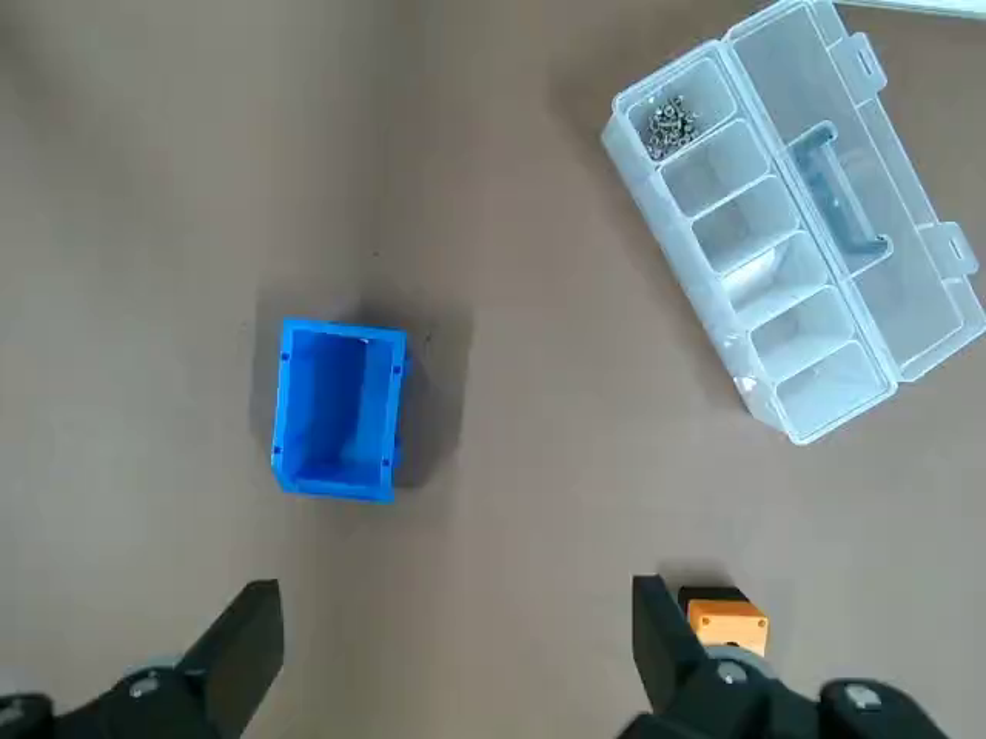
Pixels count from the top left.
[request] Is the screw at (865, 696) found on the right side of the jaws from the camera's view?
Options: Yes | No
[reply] Yes
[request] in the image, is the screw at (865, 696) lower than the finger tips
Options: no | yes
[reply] yes
